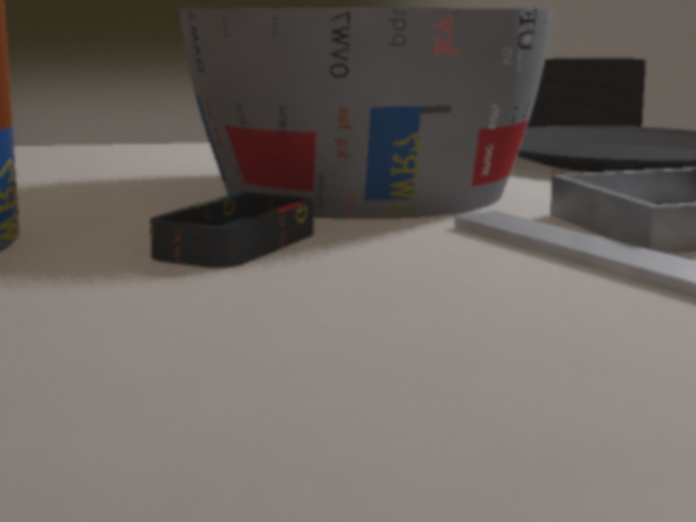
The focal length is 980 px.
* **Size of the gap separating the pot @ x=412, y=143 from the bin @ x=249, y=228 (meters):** 0.02 metres
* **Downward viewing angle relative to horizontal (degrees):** 14°
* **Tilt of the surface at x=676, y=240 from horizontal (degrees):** 90°
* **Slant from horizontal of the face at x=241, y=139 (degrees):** 74°
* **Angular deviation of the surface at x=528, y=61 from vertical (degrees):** 10°
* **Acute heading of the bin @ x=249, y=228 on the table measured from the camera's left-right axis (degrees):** 64°
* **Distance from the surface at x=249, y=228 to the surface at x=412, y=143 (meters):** 0.10 metres
